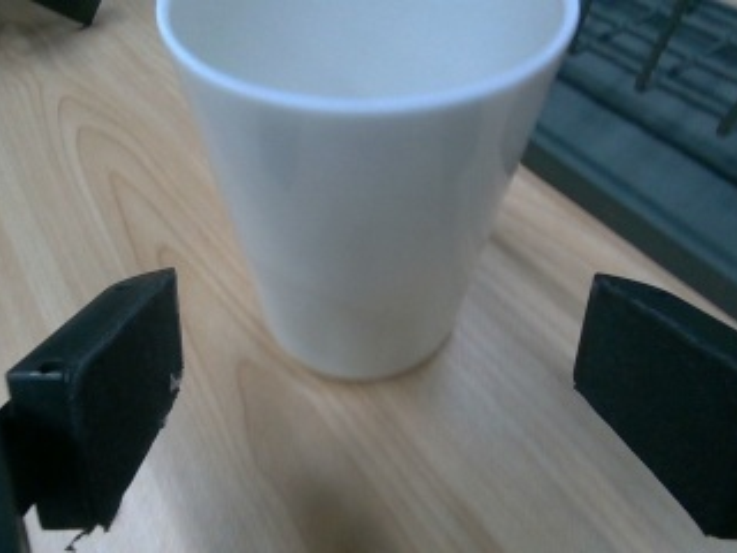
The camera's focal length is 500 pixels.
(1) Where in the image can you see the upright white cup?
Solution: (x=365, y=173)
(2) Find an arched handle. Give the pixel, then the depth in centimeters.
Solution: I can't see the arched handle here.
